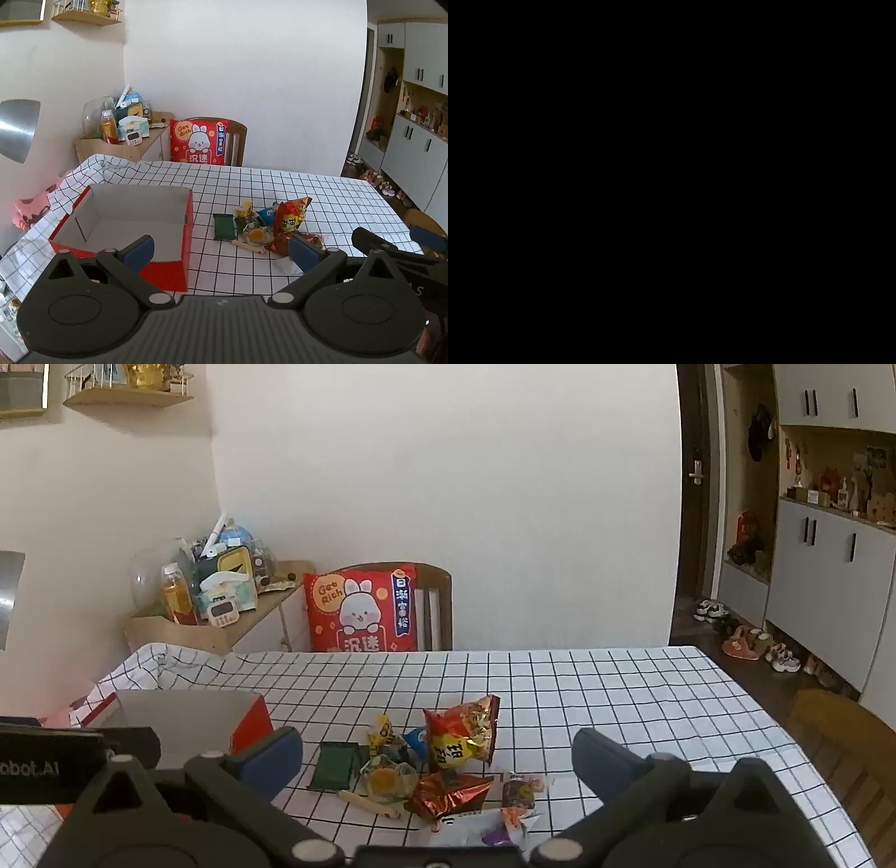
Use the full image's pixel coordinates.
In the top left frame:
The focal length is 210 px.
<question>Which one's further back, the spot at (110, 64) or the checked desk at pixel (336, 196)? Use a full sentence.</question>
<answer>Between the spot at (110, 64) and the checked desk at pixel (336, 196), the greater distance from the camera belongs to the spot at (110, 64).</answer>
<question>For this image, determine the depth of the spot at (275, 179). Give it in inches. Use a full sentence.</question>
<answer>Along the camera's viewing axis, the spot at (275, 179) is 28.8 in out.</answer>
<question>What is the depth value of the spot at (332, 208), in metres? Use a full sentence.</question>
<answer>The spot at (332, 208) appears at a camera distance of 0.601 m.</answer>
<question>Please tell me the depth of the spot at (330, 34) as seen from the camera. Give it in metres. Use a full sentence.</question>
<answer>The spot at (330, 34) sits 0.925 m from the camera.</answer>
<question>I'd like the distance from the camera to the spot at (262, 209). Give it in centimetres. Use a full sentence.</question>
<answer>Measured from the camera, the spot at (262, 209) is 58.9 cm away.</answer>
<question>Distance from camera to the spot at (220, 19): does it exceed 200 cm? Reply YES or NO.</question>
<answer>NO</answer>
